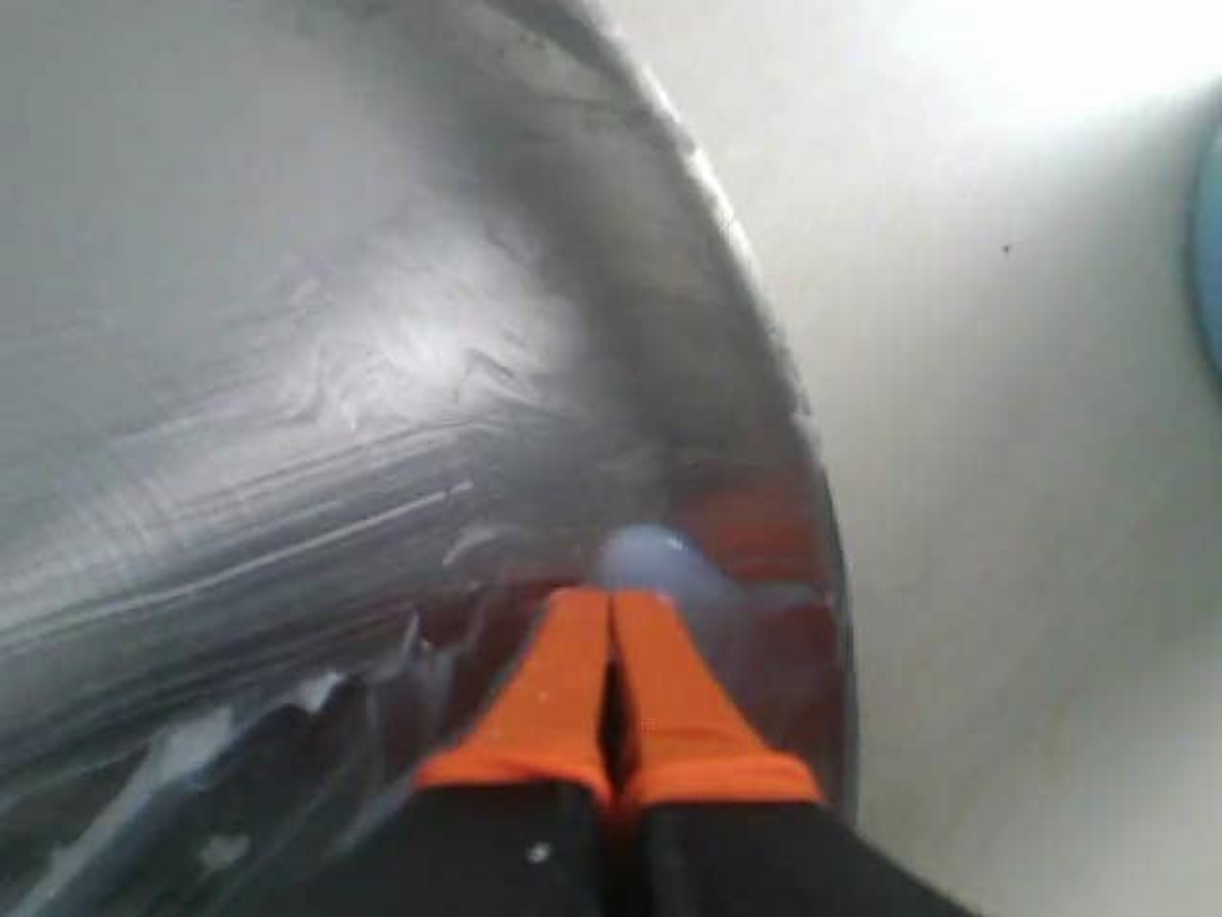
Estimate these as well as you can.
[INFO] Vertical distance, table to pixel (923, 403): 0 cm
